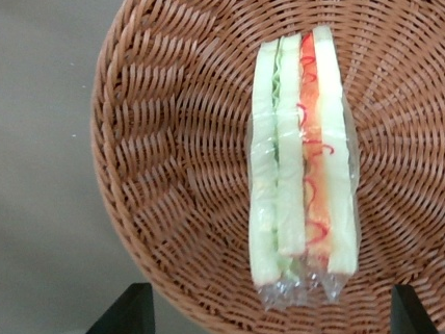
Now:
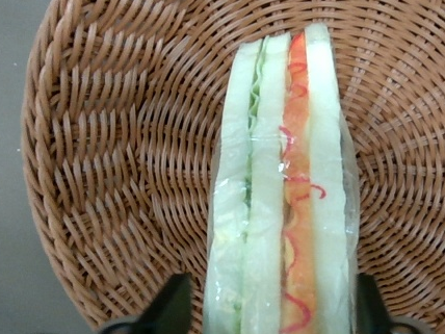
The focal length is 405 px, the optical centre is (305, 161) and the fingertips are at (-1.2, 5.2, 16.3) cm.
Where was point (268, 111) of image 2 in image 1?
[288, 93]
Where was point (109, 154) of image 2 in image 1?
[155, 135]
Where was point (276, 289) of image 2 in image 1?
[302, 216]
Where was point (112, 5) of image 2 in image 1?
[163, 15]
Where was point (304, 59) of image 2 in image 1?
[313, 54]
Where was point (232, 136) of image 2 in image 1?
[261, 112]
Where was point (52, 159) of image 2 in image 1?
[114, 137]
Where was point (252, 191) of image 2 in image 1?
[279, 150]
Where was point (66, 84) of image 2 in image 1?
[125, 77]
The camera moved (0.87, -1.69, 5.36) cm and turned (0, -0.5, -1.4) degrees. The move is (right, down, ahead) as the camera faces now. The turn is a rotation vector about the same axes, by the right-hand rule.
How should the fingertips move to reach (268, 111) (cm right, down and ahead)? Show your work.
In image 1: (288, 93)
Lens distortion: small
Corrected for the turn = (288, 93) rotated by (0, 0.5, 1.4) degrees = (293, 93)
Parallax in x = 293 - 268 = 25 px
Pixels from centre = 293 - 305 = -12 px
Depth = (focal length × move right - pixels from centre × move ahead) / parallax = (405 × 0.87 - (-12) × 5.36) / 25 = (352.35 - (-64.32)) / 25 = 416.67 / 25 = 16.7 cm
Right of the camera = (x - centre x) × depth / focal length = (268 - 305) × 16.7 / 405 = -1.5 cm
Down from the camera = (y - centre y) × depth / focal length = (111 - 161) × 16.7 / 405 = -2.1 cm
Offset = (right, down, depth) - fingertips = (-1.5, -2.1, 16.7) - (-1.2, 5.2, 16.3) = (-0.3, -7.3, 0.4) cm
Between the fingers? no
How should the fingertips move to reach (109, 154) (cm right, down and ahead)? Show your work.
In image 1: (155, 135)
Lens distortion: small
Corrected for the turn = (155, 135) rotated by (0, 0.5, 1.4) degrees = (160, 131)
Parallax in x = 160 - 109 = 51 px
Pixels from centre = 160 - 305 = -145 px
Depth = (focal length × move right - pixels from centre × move ahead) / parallax = (405 × 0.87 - (-145) × 5.36) / 51 = (352.35 - (-777.2)) / 51 = 1129.55 / 51 = 22.1 cm
Right of the camera = (x - centre x) × depth / focal length = (109 - 305) × 22.1 / 405 = -10.7 cm
Down from the camera = (y - centre y) × depth / focal length = (154 - 161) × 22.1 / 405 = -0.4 cm
Offset = (right, down, depth) - fingertips = (-10.7, -0.4, 22.1) - (-1.2, 5.2, 16.3) = (-9.5, -5.6, 5.8) cm
Between the fingers? no
